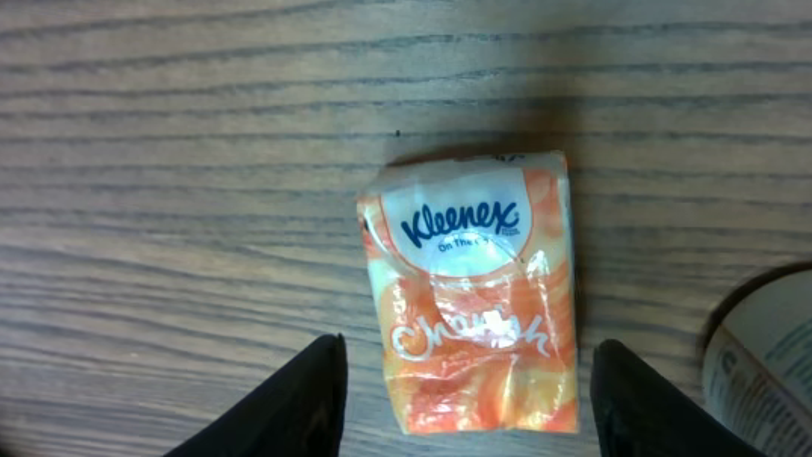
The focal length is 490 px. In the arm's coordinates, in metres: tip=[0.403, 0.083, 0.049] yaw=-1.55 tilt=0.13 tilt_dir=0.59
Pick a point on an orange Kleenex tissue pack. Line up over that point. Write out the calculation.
Orange Kleenex tissue pack: at (466, 220)
Spot straight below the gripper: (481, 292)
Error right in the image ≈ -0.004 m
Error up in the image ≈ 0.018 m
Image right, in the arm's axes = (cos(yaw), sin(yaw)) = (cos(-1.55), sin(-1.55)) = (0.021, -1.000)
Image up, in the arm's axes = (-sin(yaw), cos(yaw)) = (1.000, 0.021)
Move = error right · image right + error up · image up = -0.004 · (0.021, -1.000) + 0.018 · (1.000, 0.021) = (0.018, 0.004) m
New position = tip + move = (0.403, 0.083) + (0.018, 0.004) = (0.421, 0.087) m
Length of the move = √(0.018² + 0.004²) = 0.018 m
Lined up to begin with (within 0.02 m)? 0.018 < 0.02, so yes
